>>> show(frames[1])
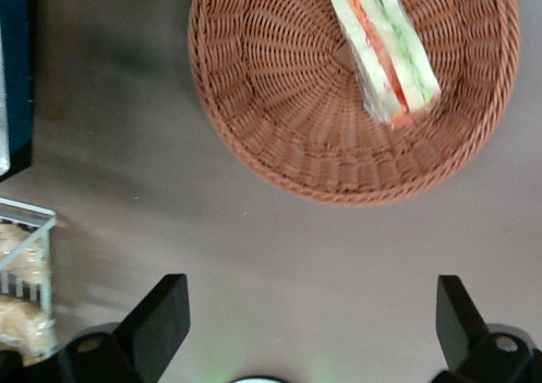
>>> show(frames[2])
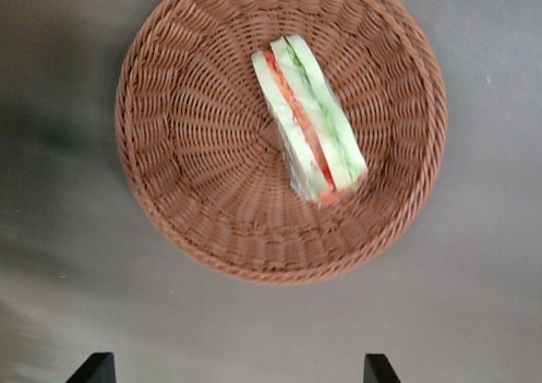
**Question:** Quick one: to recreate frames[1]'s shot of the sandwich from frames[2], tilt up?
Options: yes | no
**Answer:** no

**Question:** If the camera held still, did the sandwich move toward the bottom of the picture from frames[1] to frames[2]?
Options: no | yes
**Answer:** yes

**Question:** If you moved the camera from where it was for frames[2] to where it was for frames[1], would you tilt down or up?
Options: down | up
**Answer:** down

